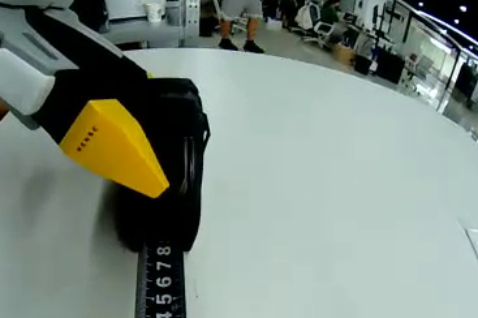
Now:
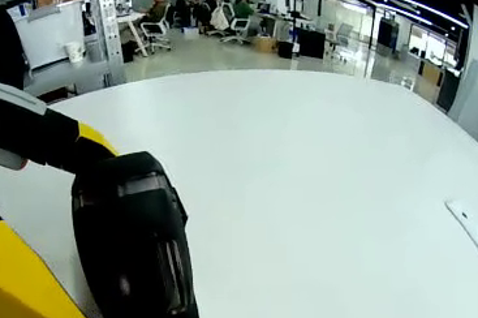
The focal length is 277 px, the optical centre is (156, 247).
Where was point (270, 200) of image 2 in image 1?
[298, 165]
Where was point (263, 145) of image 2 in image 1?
[306, 124]
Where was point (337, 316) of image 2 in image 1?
[333, 274]
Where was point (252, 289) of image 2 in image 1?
[259, 226]
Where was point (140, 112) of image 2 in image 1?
[202, 73]
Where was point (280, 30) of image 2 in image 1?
[362, 45]
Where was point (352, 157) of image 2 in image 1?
[387, 159]
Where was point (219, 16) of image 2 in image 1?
[305, 15]
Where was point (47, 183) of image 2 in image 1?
hidden
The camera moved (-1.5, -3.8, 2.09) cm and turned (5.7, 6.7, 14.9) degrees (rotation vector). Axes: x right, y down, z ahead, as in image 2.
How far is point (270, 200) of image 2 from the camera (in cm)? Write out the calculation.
Match in image 1: (298, 165)
Lens distortion: too large to triangulate
Estimated depth ≈ 21.4 cm
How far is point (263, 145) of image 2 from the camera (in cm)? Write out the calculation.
Match in image 1: (306, 124)
Lens distortion: too large to triangulate
Estimated depth ≈ 26.7 cm
